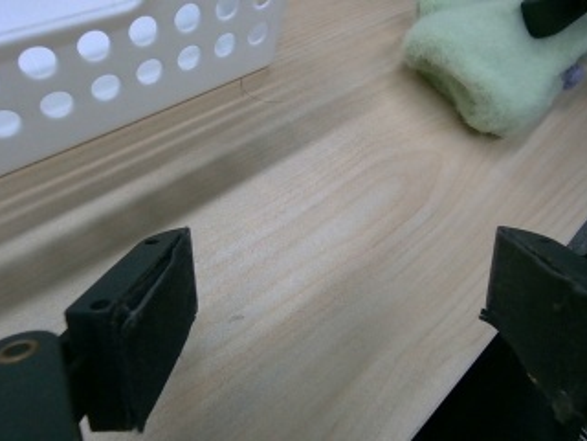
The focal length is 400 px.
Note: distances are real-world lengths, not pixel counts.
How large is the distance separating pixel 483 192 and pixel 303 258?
3.35 inches

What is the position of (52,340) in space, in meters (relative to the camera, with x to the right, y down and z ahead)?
(-0.037, 0.019, 0.063)

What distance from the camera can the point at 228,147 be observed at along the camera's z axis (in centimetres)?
15.2

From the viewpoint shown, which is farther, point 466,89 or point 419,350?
point 466,89

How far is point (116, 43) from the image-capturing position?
0.385 ft

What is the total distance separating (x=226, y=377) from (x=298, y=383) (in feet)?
0.066

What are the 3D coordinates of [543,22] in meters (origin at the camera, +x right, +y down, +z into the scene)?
(0.113, -0.089, 0.173)

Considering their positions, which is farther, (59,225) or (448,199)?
(448,199)

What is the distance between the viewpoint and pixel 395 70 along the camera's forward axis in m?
0.193

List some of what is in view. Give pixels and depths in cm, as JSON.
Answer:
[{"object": "cloth", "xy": [494, 63], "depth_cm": 16.8}]

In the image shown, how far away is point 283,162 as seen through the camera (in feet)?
0.501

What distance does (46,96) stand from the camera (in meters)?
0.117

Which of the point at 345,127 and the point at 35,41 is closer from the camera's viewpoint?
the point at 35,41

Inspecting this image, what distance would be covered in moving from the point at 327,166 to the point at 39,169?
0.099 m

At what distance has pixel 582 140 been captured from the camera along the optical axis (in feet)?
0.631

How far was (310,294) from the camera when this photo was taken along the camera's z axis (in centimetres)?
12.8

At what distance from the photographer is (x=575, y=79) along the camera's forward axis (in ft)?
0.667

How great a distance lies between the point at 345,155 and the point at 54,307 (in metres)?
0.111
